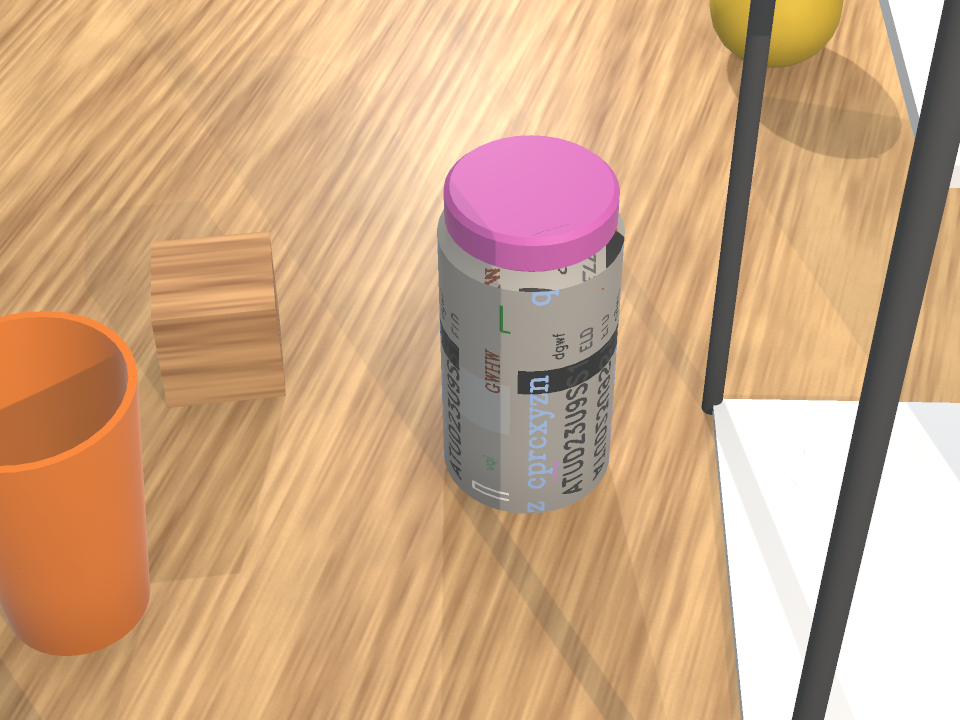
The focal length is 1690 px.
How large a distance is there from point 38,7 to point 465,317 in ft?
1.45

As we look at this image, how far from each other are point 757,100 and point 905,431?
0.17 meters

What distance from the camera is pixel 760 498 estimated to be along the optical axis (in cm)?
65.5

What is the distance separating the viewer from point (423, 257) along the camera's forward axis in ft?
2.52

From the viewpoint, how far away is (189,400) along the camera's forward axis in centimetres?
69.8

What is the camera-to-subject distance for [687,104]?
852 mm

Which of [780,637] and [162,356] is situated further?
[162,356]

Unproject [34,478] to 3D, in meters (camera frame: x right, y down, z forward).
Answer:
(-0.139, 0.037, 0.530)

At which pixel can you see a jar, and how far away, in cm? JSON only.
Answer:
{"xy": [529, 321], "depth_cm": 58.0}

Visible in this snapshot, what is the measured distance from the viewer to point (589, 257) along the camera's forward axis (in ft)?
1.88

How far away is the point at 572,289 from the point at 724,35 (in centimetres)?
32.9

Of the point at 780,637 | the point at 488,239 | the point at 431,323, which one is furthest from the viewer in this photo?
the point at 431,323

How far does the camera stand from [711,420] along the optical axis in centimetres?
69.3

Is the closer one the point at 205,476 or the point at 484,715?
the point at 484,715

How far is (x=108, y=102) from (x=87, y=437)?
29.8cm

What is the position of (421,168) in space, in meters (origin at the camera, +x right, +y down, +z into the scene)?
(-0.028, -0.092, 0.815)

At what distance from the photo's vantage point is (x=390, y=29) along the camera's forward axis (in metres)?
0.90

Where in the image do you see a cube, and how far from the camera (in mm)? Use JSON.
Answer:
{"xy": [216, 319], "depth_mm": 670}

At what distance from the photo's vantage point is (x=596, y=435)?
2.088 feet
